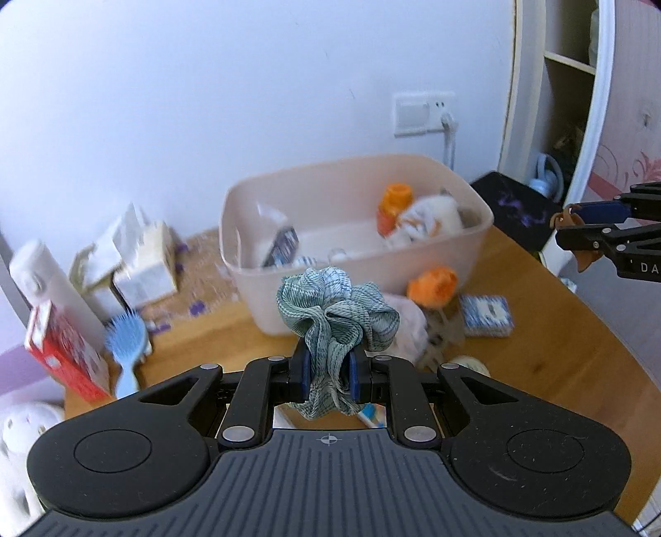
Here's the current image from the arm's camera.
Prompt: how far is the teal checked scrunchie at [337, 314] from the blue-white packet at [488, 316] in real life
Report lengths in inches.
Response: 11.4in.

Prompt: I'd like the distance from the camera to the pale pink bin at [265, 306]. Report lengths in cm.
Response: 31.4cm.

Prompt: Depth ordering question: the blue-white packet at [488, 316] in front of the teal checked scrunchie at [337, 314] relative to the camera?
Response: No.

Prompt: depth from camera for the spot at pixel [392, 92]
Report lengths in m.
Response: 0.543m.

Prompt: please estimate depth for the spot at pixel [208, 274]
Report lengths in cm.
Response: 45.0cm.

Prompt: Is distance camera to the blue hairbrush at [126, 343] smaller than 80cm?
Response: Yes.

